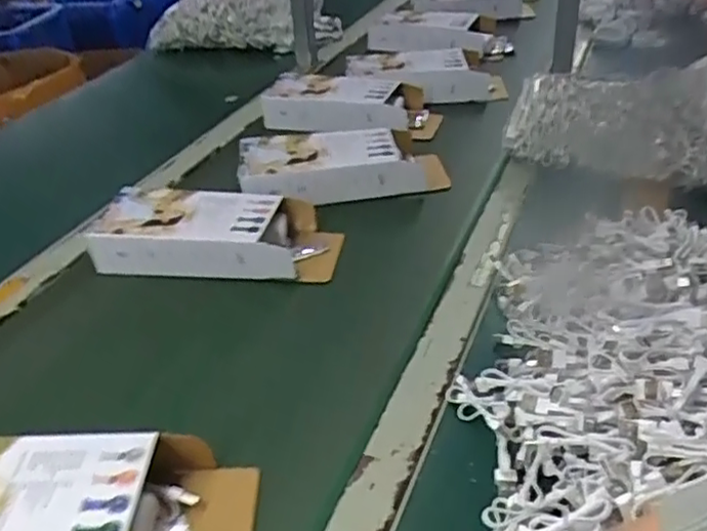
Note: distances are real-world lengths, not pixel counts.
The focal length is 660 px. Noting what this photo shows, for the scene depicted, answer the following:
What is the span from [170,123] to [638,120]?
1.059 m

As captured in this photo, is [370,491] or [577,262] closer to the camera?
[370,491]

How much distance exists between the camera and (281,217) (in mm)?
721

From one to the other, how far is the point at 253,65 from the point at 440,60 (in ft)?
1.257

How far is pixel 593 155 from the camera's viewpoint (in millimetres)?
750

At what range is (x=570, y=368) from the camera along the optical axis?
480 millimetres

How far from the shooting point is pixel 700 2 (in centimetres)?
117.4

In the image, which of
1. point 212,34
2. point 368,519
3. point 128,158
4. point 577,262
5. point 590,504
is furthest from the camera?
point 128,158

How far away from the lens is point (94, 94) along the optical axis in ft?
5.072

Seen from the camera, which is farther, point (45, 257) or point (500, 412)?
point (45, 257)

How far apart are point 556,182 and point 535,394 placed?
38.0 cm

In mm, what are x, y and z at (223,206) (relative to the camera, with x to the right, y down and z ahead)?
(-138, -63, 701)

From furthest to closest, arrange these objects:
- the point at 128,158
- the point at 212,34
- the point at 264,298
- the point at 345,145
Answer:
the point at 128,158 > the point at 212,34 > the point at 345,145 > the point at 264,298

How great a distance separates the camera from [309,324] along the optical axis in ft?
2.312

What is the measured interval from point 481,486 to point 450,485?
0.070 ft

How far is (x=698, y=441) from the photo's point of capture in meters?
0.376

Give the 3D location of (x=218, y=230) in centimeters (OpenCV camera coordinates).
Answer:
(-13.7, -3.6, 66.5)

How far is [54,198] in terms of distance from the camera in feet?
5.783

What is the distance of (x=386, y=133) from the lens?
0.819 meters

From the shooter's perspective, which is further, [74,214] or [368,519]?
[74,214]

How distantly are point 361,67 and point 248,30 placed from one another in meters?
0.321

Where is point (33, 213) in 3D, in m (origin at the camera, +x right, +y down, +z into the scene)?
(-0.877, -0.142, 1.795)

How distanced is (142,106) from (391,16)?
24.06 inches
